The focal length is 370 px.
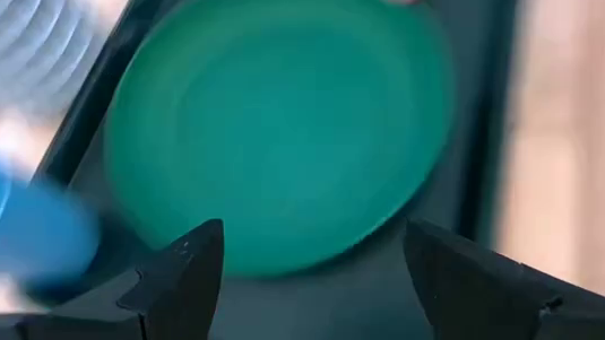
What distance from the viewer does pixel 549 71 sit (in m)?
0.283

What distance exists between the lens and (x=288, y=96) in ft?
1.007

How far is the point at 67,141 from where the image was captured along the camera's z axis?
31.5 centimetres

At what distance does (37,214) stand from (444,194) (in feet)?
0.880

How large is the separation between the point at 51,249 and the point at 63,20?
203 millimetres

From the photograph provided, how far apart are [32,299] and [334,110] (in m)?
0.278

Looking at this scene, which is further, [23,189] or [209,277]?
[23,189]

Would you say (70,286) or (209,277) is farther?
(70,286)

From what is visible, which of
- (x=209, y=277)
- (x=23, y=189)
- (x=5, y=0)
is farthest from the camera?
(x=5, y=0)

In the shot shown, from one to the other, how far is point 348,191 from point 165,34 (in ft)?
0.680

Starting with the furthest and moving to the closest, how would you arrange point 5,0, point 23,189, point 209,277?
point 5,0 → point 23,189 → point 209,277

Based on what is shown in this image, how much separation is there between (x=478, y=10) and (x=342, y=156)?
0.173 meters

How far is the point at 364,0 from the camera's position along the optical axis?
0.293 m

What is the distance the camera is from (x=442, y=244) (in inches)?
3.39

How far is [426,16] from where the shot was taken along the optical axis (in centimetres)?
31.9

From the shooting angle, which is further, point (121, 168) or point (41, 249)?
point (121, 168)

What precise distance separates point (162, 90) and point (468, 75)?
0.253 meters

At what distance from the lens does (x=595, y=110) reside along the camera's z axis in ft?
0.875

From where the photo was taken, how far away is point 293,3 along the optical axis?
320 millimetres

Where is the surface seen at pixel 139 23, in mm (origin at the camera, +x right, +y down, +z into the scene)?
(-167, -151, 364)

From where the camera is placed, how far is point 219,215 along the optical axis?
273mm

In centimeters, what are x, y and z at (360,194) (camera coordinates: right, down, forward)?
(3.9, 1.7, 25.6)

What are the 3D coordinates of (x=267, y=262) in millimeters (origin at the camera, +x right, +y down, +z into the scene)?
(-24, 62, 244)
